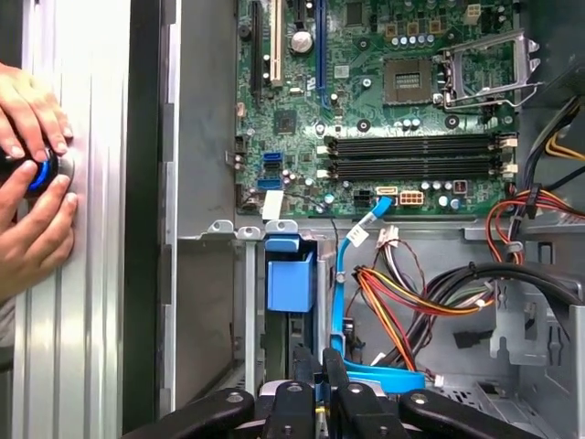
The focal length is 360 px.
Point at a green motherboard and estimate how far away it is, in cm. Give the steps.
Pixel: (360, 82)
Opposite edges: (237, 108), (512, 108)
Span in pixels = 512 - 237 = 275 px
Physical span: about 24.2 cm
Depth = focal length * physical span / span in pixels = 360 * 24.2 / 275 = 31.7 cm
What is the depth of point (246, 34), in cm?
34.2
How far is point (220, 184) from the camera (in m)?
0.32
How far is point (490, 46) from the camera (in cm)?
29.9
